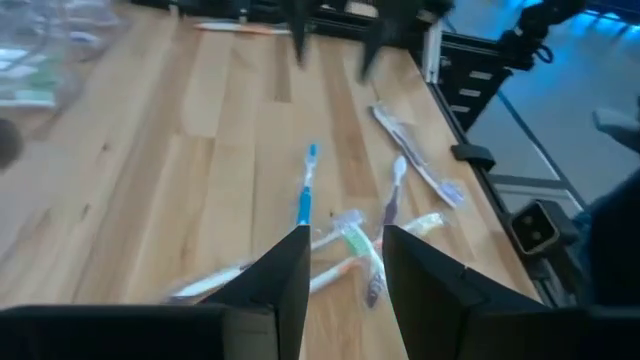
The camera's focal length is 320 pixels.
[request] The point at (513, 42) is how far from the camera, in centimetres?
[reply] Around 64.5cm.
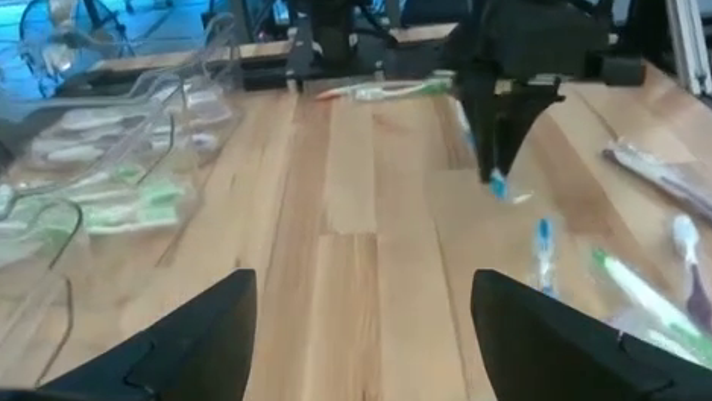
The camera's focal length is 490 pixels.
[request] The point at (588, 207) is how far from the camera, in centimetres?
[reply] Around 37.6cm.
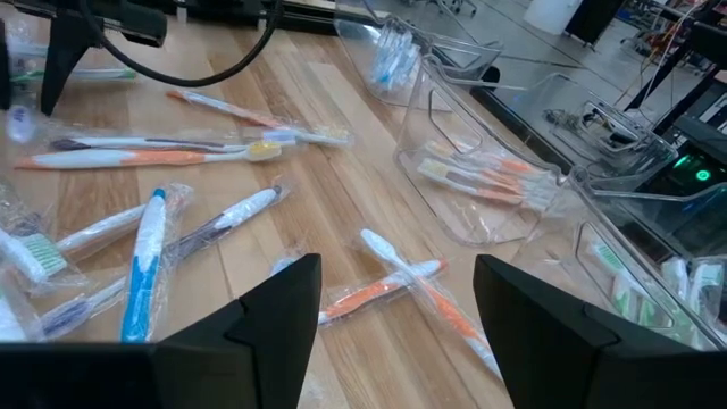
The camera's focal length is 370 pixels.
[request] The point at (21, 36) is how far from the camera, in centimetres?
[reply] Around 35.4cm.
